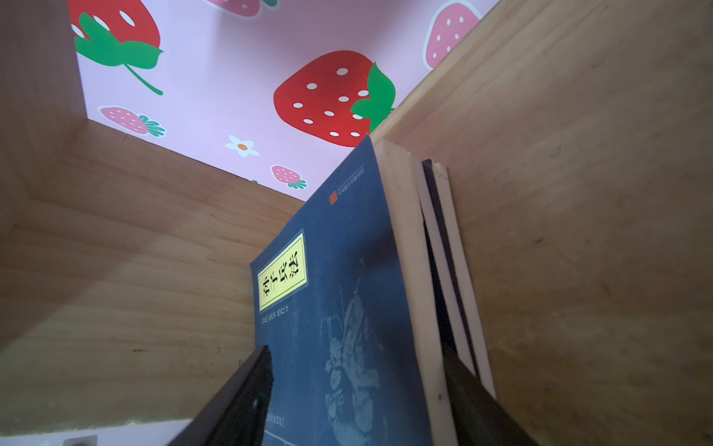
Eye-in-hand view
(1) How far does point column 382, row 195 lie from the point of view of this shot?
Solution: About 10.0 centimetres.
(2) Judging from the image, how far is point column 362, row 292 from point column 316, row 380?
Solution: About 5.1 centimetres.
(3) Say how much deeper point column 228, row 146 sits than point column 588, row 58.
Solution: About 39.1 centimetres.
